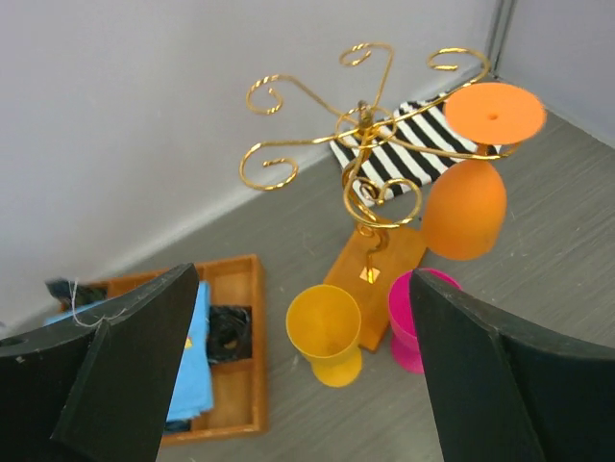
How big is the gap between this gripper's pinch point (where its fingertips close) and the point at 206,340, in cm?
41.8

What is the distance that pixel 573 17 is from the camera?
66.8 centimetres

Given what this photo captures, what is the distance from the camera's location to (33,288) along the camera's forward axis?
0.662 metres

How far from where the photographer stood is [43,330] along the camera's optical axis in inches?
3.23

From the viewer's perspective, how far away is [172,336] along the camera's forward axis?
0.122 m

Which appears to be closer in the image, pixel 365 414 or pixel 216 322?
pixel 365 414

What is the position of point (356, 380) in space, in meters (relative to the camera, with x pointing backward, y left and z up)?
(-0.527, -0.069, -0.207)

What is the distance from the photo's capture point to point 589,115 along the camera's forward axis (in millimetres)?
706

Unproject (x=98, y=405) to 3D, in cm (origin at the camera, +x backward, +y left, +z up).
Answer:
(-7.9, 4.5, -3.7)

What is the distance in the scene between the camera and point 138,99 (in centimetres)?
53.7

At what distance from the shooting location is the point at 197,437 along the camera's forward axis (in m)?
0.479

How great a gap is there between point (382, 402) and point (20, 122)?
1.973 feet

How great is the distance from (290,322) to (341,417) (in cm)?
18.1

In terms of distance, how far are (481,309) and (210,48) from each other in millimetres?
558

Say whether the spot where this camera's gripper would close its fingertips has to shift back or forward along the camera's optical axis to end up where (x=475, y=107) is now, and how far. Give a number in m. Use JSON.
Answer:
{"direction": "forward", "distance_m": 0.155}

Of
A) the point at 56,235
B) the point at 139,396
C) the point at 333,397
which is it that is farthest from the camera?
the point at 56,235

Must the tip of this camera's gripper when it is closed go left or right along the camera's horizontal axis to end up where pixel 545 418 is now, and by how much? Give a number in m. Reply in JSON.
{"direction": "right", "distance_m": 0.044}

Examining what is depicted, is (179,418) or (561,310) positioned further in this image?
(561,310)

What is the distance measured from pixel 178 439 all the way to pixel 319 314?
0.246 metres

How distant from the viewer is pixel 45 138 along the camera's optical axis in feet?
1.665

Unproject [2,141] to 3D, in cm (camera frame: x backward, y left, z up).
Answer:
(-48.4, 39.7, 11.9)

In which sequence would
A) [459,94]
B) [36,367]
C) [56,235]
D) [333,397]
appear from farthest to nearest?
[56,235]
[333,397]
[459,94]
[36,367]

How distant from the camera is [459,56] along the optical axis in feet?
2.692

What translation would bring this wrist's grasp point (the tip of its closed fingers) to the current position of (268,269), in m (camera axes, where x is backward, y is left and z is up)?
(-0.501, 0.065, -0.047)

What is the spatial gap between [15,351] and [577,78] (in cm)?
92.1

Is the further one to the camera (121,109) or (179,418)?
(121,109)

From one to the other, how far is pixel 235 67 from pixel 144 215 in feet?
1.003
